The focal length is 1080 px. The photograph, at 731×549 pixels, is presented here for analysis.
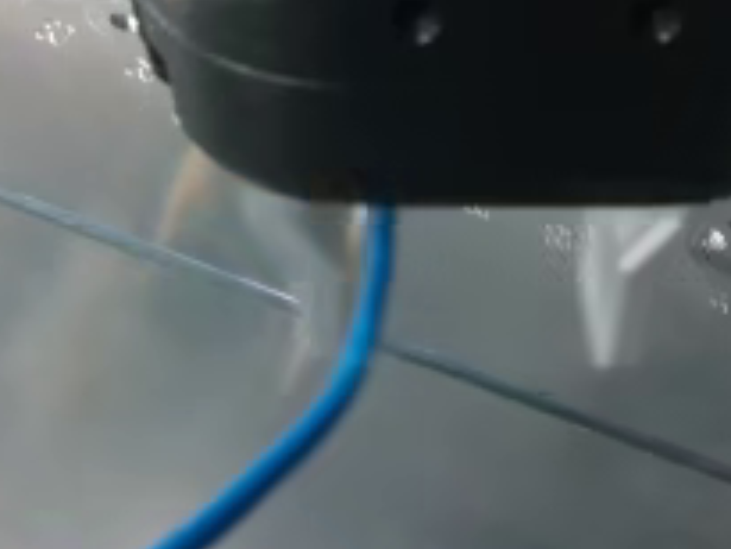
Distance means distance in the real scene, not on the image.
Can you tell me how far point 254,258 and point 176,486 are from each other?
0.185ft

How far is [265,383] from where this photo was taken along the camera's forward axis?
0.608ft

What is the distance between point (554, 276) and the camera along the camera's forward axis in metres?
0.23

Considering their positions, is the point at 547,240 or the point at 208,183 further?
the point at 547,240

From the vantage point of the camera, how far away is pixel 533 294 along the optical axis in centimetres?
22.9

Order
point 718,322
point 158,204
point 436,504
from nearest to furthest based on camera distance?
point 436,504, point 158,204, point 718,322

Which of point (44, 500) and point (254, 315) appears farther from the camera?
point (254, 315)

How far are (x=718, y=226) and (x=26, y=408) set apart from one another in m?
0.18

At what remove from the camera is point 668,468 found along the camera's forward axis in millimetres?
204

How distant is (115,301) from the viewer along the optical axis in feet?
0.61

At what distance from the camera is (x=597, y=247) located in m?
0.25

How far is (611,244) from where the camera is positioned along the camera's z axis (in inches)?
9.94

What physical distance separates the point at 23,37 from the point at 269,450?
0.374 ft

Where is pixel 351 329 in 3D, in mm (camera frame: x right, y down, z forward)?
(-3, 10, 202)

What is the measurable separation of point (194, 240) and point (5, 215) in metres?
0.03

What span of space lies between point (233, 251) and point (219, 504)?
58mm

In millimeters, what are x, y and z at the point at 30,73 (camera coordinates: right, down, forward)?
(-69, -41, 226)

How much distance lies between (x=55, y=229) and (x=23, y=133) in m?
0.03

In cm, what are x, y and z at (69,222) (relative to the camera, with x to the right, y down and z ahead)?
(-5.4, -0.9, 19.9)

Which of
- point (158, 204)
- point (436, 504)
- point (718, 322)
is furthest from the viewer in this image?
point (718, 322)

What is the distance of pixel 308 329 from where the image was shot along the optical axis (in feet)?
0.65

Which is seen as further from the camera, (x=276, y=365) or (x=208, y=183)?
(x=208, y=183)

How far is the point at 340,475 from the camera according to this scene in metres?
0.18
